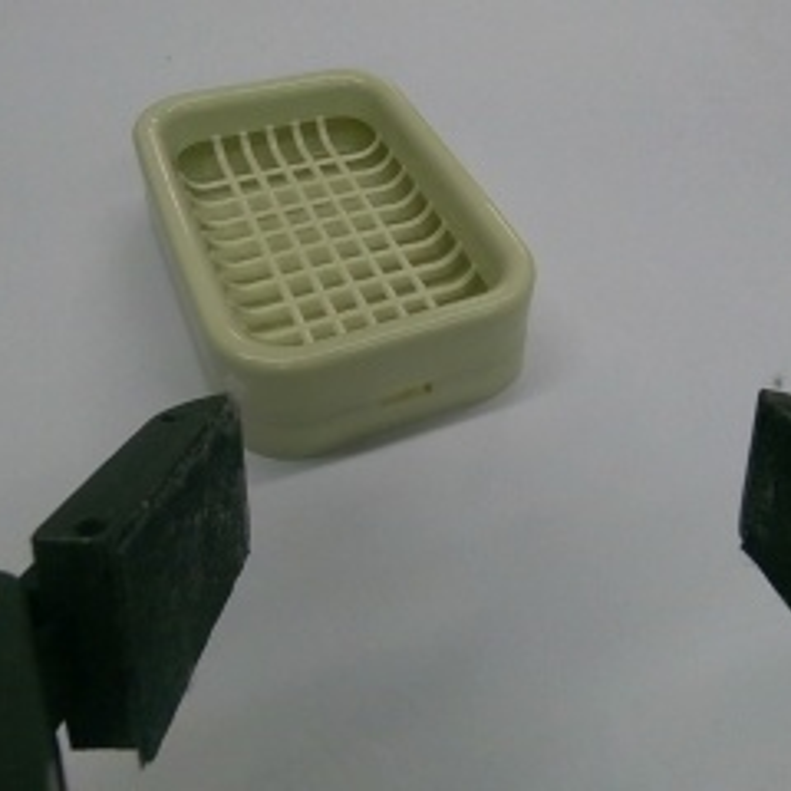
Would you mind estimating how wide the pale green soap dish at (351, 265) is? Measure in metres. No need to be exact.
0.08 metres
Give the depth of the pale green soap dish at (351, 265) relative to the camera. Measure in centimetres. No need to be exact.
20 centimetres
